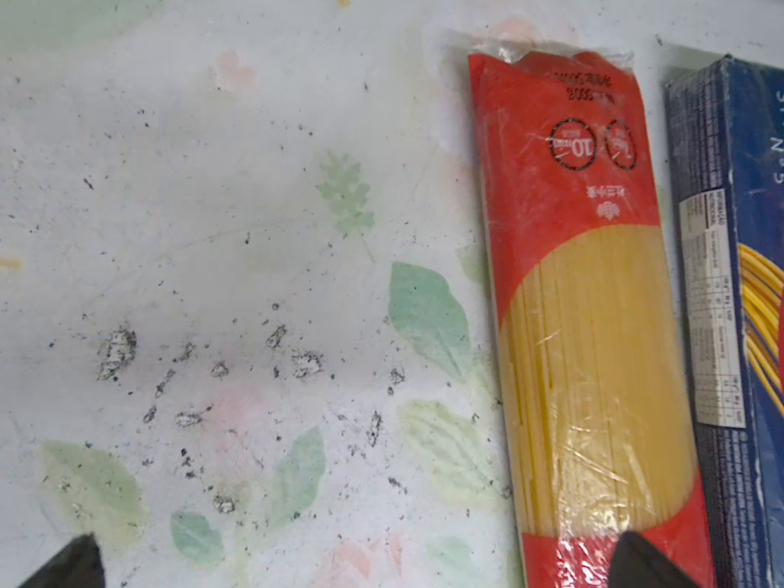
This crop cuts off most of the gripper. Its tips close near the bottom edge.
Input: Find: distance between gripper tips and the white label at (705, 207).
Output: Around 22.6 cm
